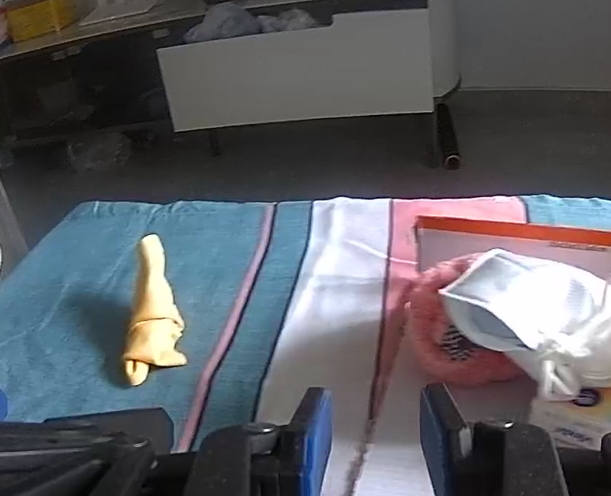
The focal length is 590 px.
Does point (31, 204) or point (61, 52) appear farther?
point (31, 204)

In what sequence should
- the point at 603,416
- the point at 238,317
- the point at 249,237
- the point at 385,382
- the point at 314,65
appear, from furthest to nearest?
1. the point at 314,65
2. the point at 249,237
3. the point at 238,317
4. the point at 385,382
5. the point at 603,416

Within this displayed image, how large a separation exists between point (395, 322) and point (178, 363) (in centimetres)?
14.4

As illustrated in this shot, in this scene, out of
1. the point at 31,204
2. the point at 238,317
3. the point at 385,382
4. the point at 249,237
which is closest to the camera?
the point at 385,382

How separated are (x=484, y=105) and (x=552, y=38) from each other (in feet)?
0.926

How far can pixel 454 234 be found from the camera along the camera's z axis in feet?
1.256

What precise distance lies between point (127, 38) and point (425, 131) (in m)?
0.812

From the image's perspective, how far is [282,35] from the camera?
1.167m

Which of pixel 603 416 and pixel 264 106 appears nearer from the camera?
pixel 603 416

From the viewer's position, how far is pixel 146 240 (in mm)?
414

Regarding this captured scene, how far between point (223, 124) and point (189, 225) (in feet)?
2.714

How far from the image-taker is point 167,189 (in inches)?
58.94

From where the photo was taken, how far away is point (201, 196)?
144.2cm

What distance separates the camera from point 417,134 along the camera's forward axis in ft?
5.032

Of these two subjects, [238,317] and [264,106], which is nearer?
[238,317]

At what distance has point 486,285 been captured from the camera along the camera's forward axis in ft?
0.826

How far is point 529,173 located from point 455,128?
300mm

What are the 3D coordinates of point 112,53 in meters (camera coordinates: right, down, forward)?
(-0.504, -0.496, 1.401)

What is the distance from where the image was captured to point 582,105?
151.9cm

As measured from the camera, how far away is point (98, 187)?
5.154ft

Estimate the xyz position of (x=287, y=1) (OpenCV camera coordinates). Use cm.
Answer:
(-4.8, -53.8, 120.9)

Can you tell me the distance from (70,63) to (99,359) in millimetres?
1291

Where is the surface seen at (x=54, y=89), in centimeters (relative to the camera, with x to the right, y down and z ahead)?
(-70.8, -43.9, 150.1)
